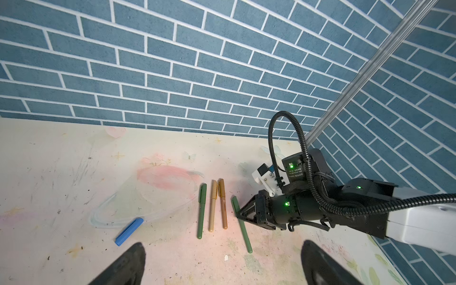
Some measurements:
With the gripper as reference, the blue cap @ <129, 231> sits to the left.
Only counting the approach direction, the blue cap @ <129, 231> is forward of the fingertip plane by 6.6 in.
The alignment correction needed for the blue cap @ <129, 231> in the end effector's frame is 7.3 in to the left and 7.3 in down.
